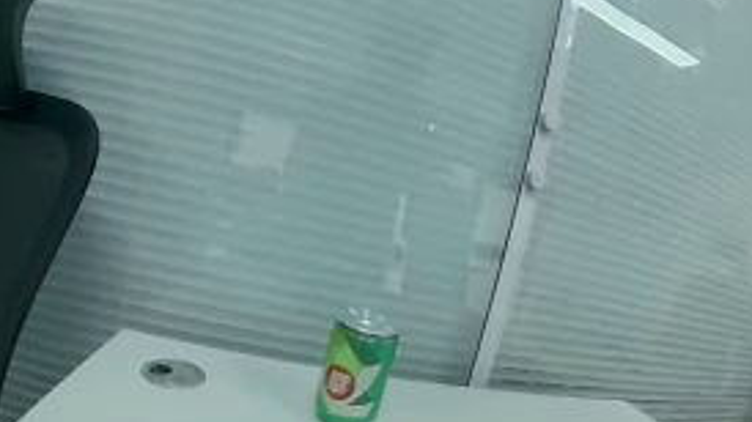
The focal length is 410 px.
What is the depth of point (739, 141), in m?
0.78
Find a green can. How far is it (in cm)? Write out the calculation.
Position in the image: (363, 343)
Edge pixels: (324, 363), (388, 376)
Size in pixels = √((388 − 324)² + (376 − 363)²) = 65 px
True size ≈ 6.2 cm
Depth = focal length × true size ÷ size in pixels = 410 × 6.2 ÷ 65 = 39.1 cm
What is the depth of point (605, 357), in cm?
73.7
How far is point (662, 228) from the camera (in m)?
0.73
